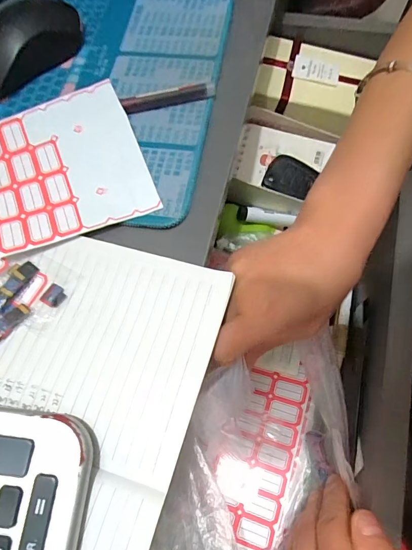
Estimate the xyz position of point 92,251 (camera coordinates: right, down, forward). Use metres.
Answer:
(-0.080, -0.015, 0.240)

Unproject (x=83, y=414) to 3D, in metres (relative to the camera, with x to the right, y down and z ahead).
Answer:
(-0.073, 0.083, 0.191)

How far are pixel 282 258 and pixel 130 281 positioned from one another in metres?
0.10

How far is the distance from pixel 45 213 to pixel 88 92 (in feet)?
0.34

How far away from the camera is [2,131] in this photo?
278 mm

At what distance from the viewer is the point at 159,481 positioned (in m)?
0.18

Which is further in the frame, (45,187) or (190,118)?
(190,118)

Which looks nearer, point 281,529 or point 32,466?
point 32,466

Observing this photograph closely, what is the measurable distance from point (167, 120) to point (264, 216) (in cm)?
13.2

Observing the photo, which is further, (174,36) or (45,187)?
(174,36)

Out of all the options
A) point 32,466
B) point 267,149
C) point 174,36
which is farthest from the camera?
point 267,149

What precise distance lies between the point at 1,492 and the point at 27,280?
130mm

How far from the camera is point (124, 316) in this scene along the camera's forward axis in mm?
219

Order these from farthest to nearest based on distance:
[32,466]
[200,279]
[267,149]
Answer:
[267,149], [200,279], [32,466]

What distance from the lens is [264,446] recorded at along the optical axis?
0.901 feet

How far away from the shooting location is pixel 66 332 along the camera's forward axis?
21.4 centimetres

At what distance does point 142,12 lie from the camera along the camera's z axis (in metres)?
0.35

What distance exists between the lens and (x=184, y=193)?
25.9 centimetres

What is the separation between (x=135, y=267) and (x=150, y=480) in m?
0.13

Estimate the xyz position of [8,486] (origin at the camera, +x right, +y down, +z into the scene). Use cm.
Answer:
(-10.2, 10.9, 16.0)

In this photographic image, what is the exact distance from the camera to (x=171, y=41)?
1.085 feet

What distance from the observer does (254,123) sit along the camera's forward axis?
40.2 centimetres

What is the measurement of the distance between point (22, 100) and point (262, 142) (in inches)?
9.35
